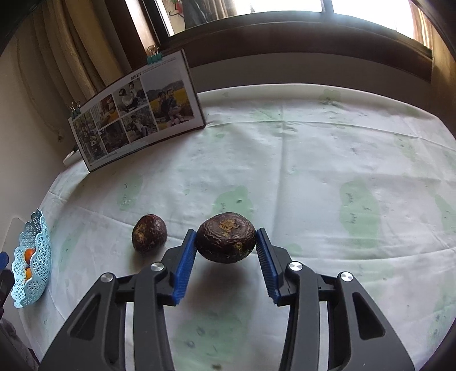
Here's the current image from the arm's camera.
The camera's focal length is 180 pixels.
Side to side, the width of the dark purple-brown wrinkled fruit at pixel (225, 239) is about 1.6 in.
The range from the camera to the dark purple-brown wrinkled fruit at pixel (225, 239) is 4.1 in.
